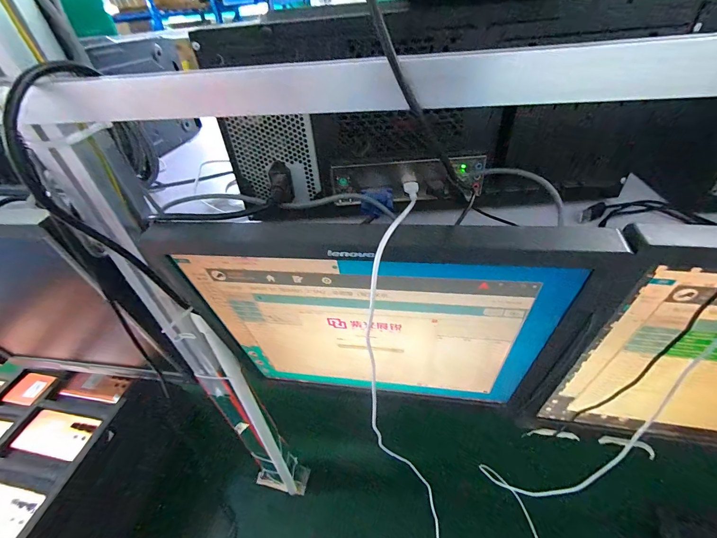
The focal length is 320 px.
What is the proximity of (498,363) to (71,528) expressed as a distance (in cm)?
79.4

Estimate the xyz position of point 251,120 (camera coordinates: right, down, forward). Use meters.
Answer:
(-0.100, -0.138, 0.299)

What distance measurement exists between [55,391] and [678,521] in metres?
1.31

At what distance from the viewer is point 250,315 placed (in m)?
0.35

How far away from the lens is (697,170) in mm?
315

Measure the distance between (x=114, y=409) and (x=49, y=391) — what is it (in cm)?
20.9

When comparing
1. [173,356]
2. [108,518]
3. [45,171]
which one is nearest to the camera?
[45,171]

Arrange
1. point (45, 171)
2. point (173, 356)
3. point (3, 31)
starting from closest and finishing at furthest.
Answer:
1. point (3, 31)
2. point (45, 171)
3. point (173, 356)

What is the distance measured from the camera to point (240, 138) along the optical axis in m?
0.31

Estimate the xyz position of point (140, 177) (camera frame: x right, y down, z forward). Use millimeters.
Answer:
(-225, -94, 332)

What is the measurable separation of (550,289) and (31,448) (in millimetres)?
966

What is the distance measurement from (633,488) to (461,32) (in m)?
0.85

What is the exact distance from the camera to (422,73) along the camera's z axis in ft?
0.56

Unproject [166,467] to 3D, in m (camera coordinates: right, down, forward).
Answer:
(-0.423, 0.436, 0.707)

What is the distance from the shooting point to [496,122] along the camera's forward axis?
29.9 centimetres

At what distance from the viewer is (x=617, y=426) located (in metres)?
0.38

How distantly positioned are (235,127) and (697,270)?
1.252 feet

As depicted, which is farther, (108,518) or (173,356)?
(108,518)

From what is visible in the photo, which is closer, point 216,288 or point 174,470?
point 216,288

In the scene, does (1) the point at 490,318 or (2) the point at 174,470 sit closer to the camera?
(1) the point at 490,318

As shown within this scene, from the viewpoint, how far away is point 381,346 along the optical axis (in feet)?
1.16

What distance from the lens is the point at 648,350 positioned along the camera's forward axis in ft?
0.93

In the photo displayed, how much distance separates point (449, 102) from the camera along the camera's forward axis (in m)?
0.18
